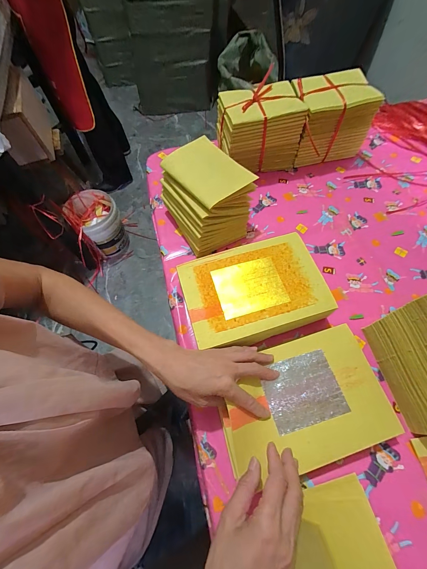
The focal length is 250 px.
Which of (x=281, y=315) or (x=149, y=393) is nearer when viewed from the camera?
(x=281, y=315)

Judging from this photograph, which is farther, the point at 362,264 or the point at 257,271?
the point at 362,264

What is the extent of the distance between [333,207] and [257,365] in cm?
40.2

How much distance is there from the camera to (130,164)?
6.053ft

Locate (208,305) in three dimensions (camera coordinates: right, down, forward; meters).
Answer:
(-0.008, 0.034, 0.401)

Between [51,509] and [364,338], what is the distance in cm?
46.0

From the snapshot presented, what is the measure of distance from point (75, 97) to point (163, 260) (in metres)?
1.270

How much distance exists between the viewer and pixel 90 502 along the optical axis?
21.9 centimetres

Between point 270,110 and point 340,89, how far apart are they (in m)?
0.158

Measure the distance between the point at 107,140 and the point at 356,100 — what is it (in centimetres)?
161.6

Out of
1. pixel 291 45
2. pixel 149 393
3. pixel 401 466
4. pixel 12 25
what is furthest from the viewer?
pixel 12 25

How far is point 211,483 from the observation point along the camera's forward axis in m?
0.350

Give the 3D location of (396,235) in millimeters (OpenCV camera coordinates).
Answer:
(376, -100, 519)

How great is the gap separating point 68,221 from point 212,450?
3.704ft

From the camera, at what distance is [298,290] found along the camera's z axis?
1.341ft

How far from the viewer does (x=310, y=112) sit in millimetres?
493

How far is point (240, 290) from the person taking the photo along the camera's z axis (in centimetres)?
41.1

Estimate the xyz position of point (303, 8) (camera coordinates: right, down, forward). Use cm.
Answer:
(29.3, -90.1, 82.4)

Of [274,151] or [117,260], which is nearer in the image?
[274,151]

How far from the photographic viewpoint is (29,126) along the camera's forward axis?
0.976 m

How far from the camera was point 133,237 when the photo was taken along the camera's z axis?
57.95 inches

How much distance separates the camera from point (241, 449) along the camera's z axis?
0.347m

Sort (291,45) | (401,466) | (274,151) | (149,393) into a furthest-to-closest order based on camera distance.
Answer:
(291,45) → (274,151) → (149,393) → (401,466)
